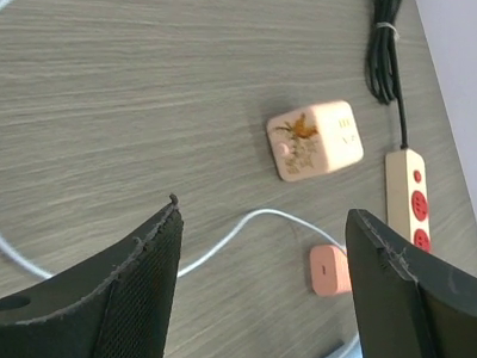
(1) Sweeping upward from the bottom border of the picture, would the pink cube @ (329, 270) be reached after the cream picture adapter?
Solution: no
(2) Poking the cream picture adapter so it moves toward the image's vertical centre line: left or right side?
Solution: right
